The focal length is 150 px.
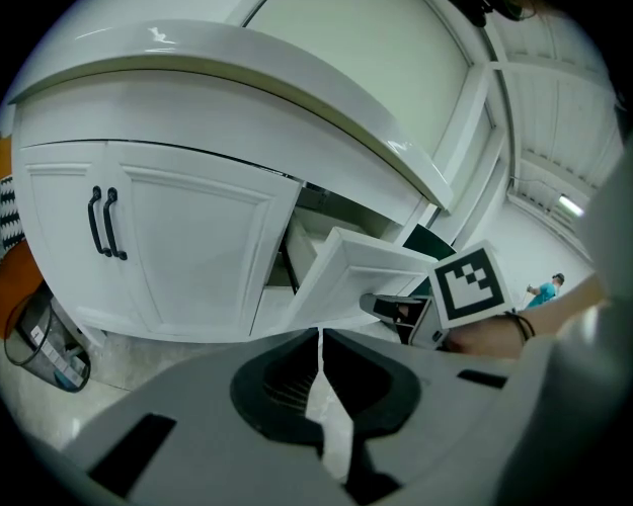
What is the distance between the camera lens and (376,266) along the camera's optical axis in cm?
18.6

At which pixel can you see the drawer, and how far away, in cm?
[364,279], 19.9 cm

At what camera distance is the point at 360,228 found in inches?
18.46

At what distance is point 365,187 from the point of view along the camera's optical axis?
262 millimetres

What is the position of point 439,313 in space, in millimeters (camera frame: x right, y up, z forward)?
(114, -56, 114)

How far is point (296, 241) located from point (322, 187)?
0.100 meters

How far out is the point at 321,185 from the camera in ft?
0.767

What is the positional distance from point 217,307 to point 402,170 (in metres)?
0.488

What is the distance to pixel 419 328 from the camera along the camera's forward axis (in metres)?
0.128

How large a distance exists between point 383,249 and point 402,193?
219 millimetres

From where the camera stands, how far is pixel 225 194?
0.189 metres

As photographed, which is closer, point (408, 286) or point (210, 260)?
point (210, 260)

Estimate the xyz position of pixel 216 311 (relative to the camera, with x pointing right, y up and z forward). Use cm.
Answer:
(-23.8, -13.8, 31.4)

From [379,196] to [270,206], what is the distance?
21.0 cm

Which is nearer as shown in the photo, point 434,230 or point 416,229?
point 416,229

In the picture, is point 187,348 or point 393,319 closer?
point 393,319

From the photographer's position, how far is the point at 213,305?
11.80 inches

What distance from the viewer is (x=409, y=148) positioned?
0.199 metres
